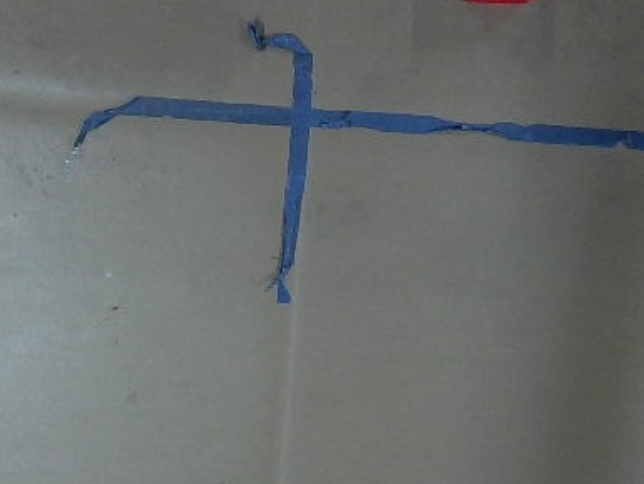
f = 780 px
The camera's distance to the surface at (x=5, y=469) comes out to 44 cm.
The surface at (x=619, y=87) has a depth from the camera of 43 cm.
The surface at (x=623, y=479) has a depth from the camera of 47 cm.
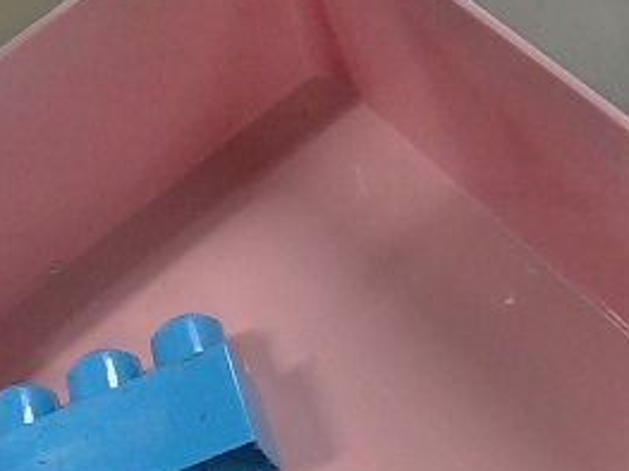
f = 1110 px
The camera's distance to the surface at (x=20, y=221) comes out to 41 cm.
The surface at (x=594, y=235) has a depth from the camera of 35 cm.
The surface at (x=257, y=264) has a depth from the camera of 42 cm.
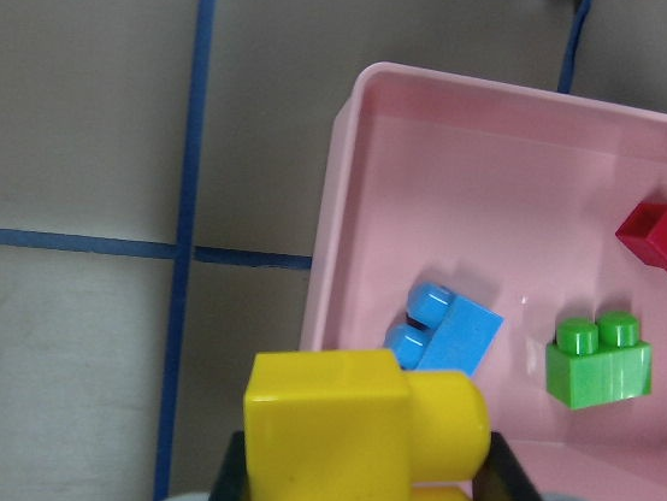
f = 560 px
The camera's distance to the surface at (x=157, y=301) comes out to 37 cm.
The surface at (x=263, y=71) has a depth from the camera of 36 cm.
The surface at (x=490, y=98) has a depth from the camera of 29 cm.
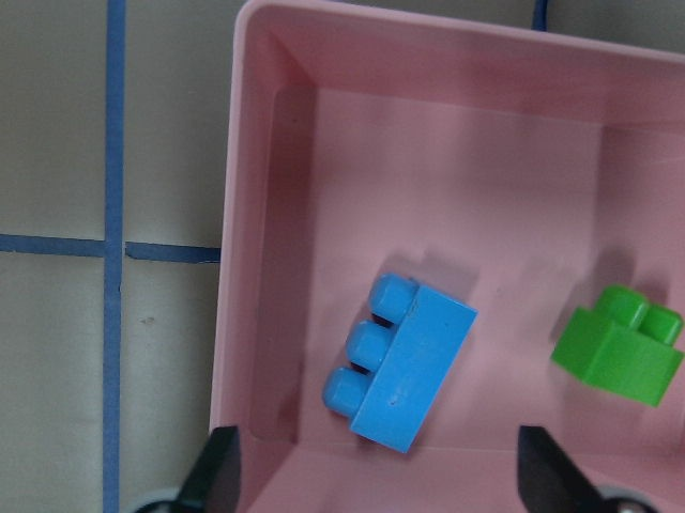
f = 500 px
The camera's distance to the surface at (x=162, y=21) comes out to 28 cm.
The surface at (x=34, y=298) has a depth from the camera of 29 cm.
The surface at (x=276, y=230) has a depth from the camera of 30 cm.
